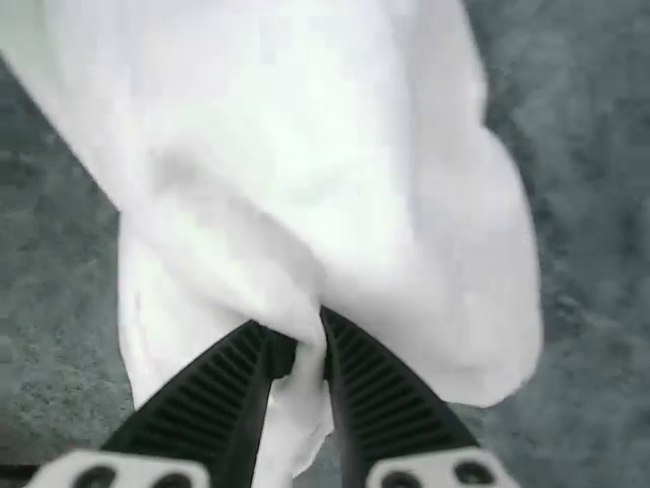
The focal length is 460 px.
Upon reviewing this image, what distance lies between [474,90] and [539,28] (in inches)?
0.83

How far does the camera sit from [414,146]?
118 millimetres

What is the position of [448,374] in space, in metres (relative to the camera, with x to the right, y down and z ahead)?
(0.037, 0.043, 0.150)

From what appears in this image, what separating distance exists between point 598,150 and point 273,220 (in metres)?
0.091

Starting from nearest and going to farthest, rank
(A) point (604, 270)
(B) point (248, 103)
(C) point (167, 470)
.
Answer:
(C) point (167, 470)
(B) point (248, 103)
(A) point (604, 270)

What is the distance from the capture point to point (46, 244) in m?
0.149

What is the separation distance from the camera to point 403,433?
3.38 inches

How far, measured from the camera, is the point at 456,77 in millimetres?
113

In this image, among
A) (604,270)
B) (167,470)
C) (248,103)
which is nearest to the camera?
(167,470)

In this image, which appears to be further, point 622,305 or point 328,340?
point 622,305

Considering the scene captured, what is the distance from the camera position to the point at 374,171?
0.390 feet

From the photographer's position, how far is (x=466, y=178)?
0.404 feet

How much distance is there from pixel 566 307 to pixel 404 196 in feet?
0.235

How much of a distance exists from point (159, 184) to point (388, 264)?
6.5 centimetres

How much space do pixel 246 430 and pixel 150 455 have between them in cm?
1.9

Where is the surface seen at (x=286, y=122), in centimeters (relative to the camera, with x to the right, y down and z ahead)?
(-1.2, -3.1, 11.6)

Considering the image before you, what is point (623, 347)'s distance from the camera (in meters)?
0.156

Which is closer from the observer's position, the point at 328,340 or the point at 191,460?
the point at 191,460

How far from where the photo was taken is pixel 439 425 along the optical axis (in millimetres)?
87

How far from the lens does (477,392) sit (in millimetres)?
155

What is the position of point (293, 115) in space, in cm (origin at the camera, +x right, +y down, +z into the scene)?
(-1.0, -3.2, 11.5)

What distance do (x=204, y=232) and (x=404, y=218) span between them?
0.055 metres

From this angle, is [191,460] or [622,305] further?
[622,305]
